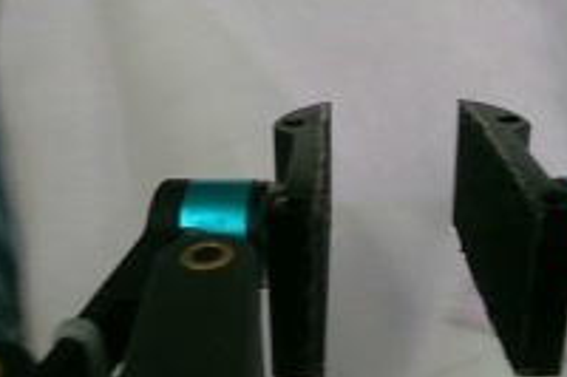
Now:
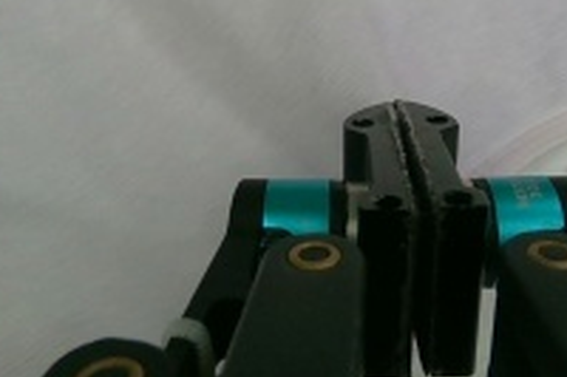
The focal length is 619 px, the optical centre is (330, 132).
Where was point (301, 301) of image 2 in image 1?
on the gripper
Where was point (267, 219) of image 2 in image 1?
on the gripper
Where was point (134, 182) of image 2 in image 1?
hidden
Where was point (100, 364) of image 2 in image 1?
on the gripper
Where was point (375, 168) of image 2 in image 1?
on the gripper
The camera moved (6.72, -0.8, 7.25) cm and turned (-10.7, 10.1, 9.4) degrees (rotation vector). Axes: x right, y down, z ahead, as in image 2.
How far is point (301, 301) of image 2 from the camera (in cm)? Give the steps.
Match in image 1: it moves with the camera, so can't triangulate
Estimated depth ≈ 6.4 cm
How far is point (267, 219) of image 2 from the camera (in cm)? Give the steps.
Match in image 1: it moves with the camera, so can't triangulate
Estimated depth ≈ 8.7 cm
